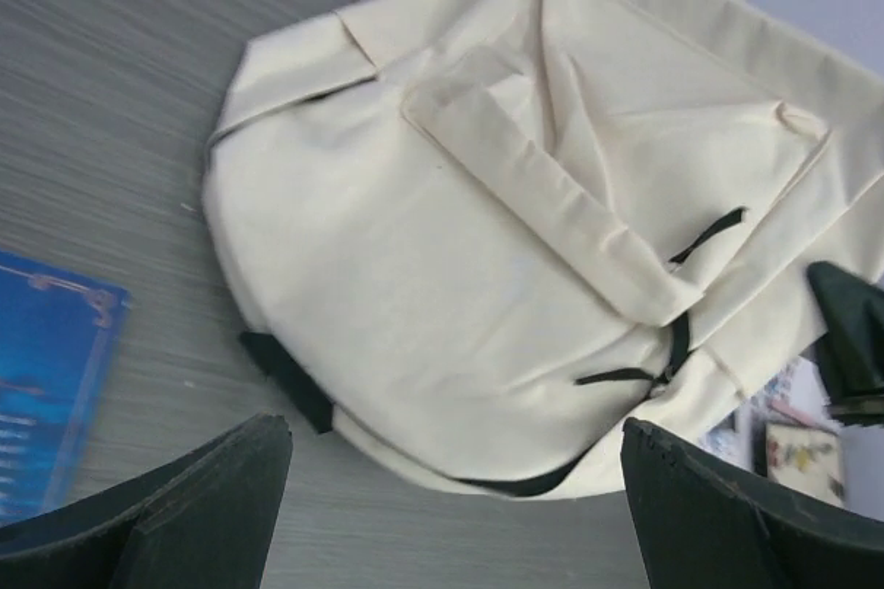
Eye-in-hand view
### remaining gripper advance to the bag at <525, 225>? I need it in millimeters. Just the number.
186

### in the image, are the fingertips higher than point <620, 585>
yes

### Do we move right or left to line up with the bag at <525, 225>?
right

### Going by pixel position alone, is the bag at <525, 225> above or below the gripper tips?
above

